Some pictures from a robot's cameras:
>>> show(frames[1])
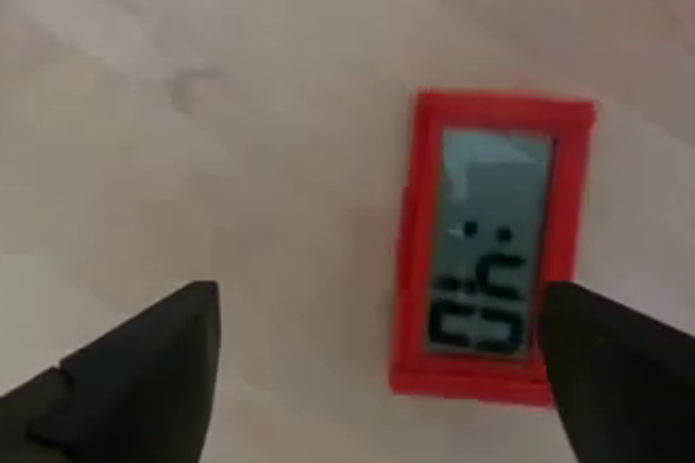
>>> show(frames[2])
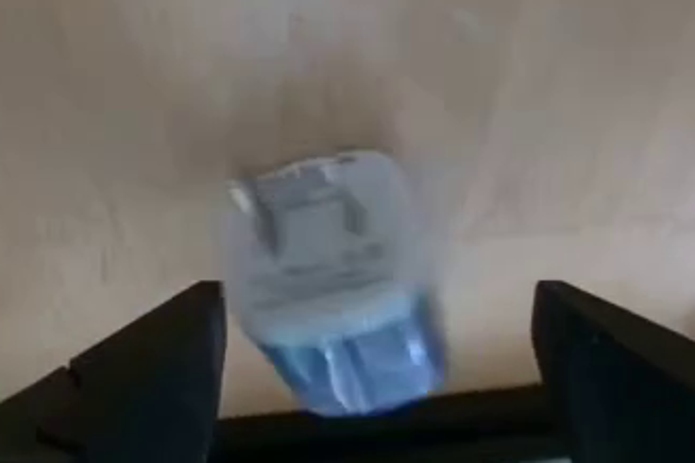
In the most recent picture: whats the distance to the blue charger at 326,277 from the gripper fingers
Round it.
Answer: 1 centimetre.
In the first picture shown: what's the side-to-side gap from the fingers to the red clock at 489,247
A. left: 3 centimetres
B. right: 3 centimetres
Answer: B
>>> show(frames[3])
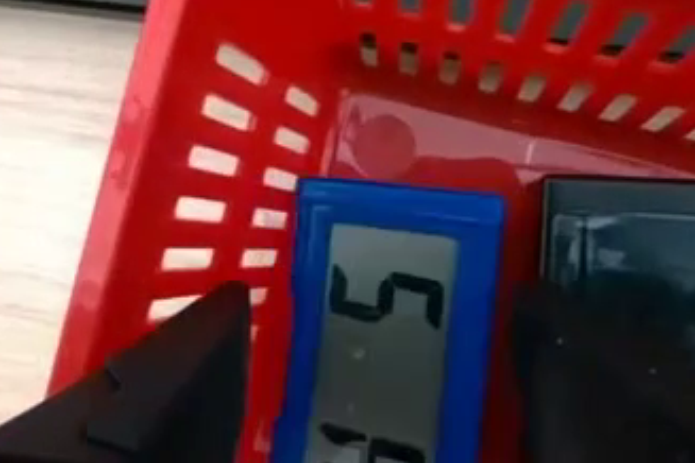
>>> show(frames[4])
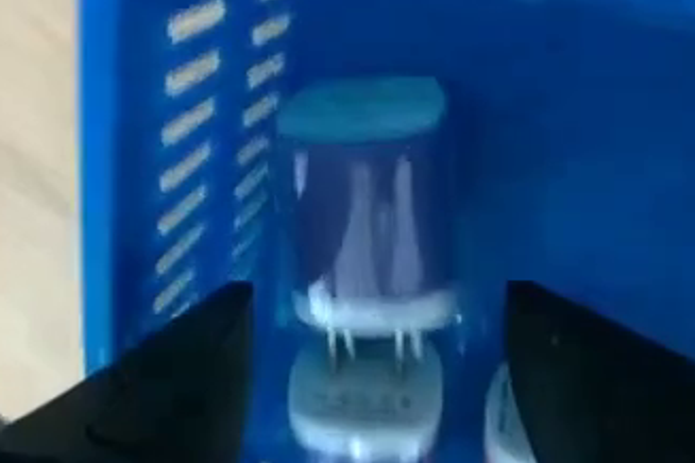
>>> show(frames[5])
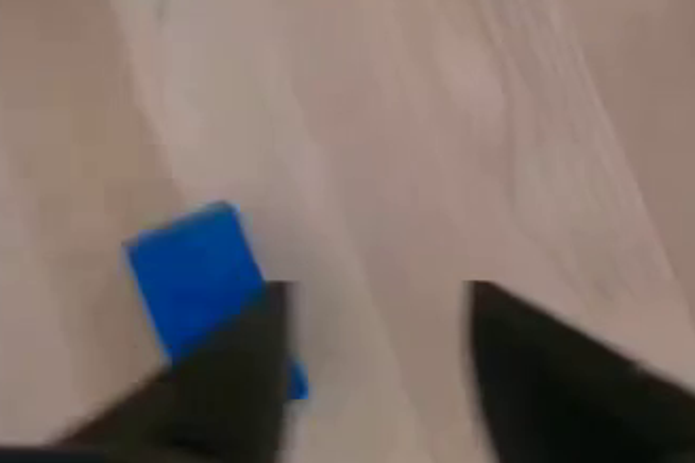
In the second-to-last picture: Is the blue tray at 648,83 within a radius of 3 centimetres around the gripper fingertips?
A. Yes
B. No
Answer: B
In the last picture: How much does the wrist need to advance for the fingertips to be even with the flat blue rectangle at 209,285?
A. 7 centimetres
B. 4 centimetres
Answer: A
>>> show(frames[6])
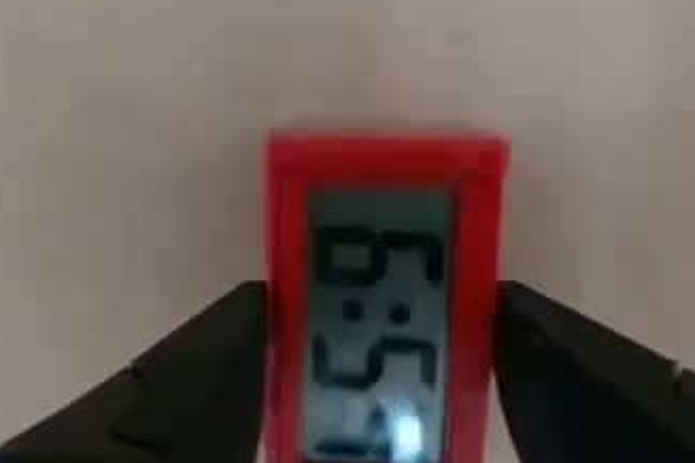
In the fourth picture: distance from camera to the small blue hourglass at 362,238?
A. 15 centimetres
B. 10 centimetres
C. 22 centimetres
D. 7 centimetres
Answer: B
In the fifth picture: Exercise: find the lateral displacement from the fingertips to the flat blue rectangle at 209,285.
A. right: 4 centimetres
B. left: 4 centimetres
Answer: B
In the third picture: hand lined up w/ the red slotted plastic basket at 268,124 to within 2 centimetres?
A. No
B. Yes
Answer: A
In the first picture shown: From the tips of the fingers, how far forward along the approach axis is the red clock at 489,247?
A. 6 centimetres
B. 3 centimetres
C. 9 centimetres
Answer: B
